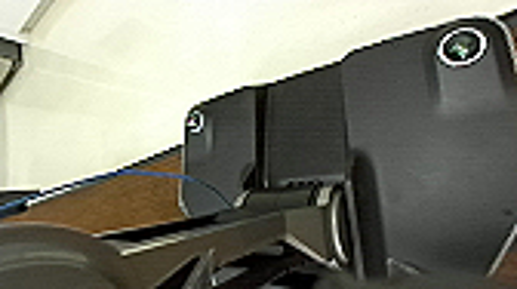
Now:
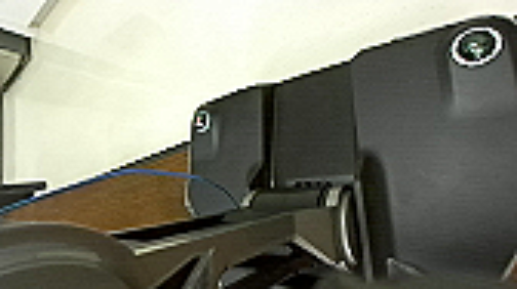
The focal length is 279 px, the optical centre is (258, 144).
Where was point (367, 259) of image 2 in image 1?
[358, 257]
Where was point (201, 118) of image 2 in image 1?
[195, 118]
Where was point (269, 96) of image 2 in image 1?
[262, 97]
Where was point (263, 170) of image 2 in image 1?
[256, 170]
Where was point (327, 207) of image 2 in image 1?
[318, 206]
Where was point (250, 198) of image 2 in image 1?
[244, 198]
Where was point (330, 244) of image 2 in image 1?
[321, 242]
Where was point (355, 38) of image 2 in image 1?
[345, 39]
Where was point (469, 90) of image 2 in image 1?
[456, 90]
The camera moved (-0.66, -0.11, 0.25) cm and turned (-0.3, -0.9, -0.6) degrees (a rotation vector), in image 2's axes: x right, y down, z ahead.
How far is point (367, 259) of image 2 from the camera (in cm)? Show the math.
Match in image 1: (358, 257)
Lens distortion: small
Corrected for the turn = (358, 257) rotated by (0.3, 0.9, 0.6) degrees = (362, 257)
Disparity in x = 362 − 367 = -5 px, too small to triangulate
Depth ≈ 39.6 cm
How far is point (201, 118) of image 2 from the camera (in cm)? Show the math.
Match in image 1: (195, 118)
Lens distortion: small
Corrected for the turn = (195, 118) rotated by (0.3, 0.9, 0.6) degrees = (200, 116)
Disparity in y = 116 − 118 = -2 px, too small to triangulate
Depth ≈ 68.5 cm
